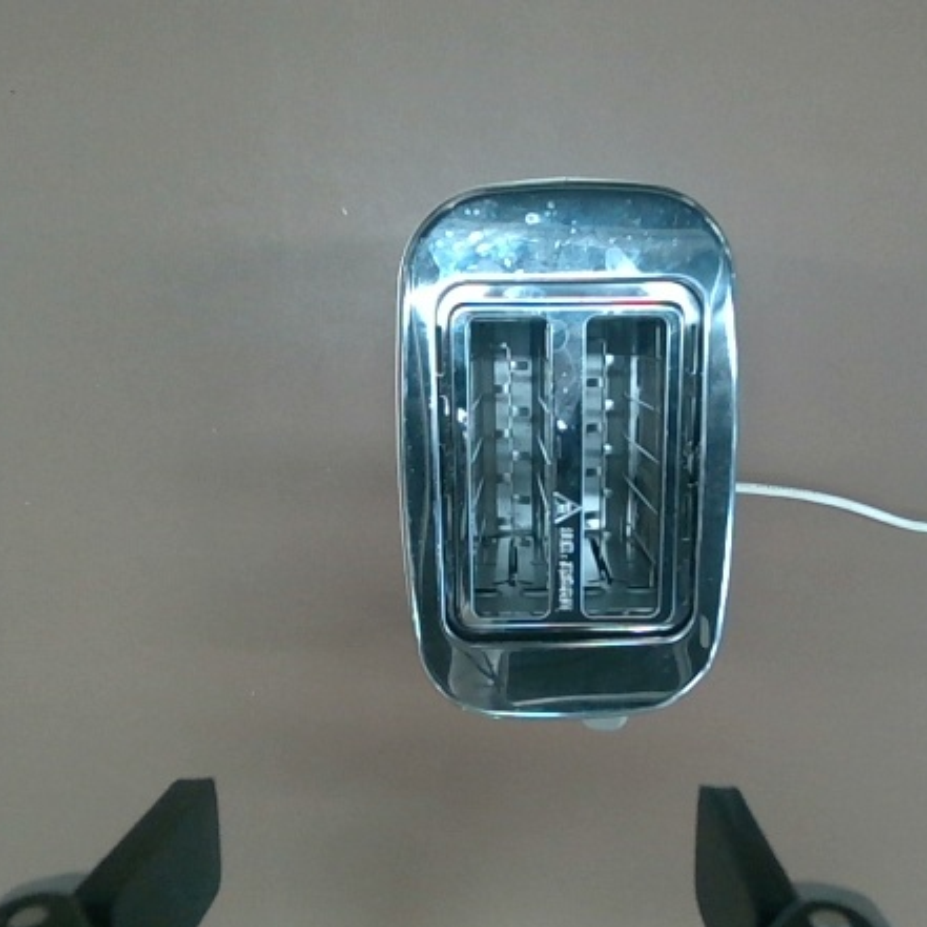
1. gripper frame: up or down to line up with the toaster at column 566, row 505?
up
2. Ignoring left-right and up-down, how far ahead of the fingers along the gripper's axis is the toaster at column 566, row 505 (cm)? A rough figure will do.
about 22 centimetres
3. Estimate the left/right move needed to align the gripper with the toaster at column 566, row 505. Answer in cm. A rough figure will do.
4 centimetres right
